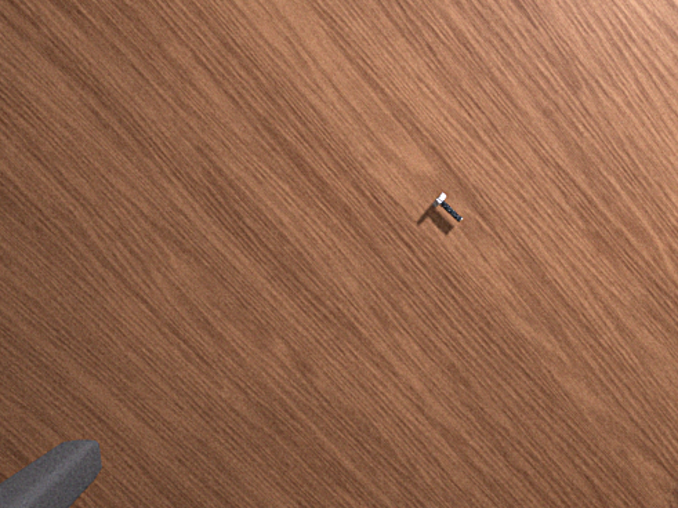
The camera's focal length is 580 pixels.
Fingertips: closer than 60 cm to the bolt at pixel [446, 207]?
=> Yep
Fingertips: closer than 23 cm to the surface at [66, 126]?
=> Nope
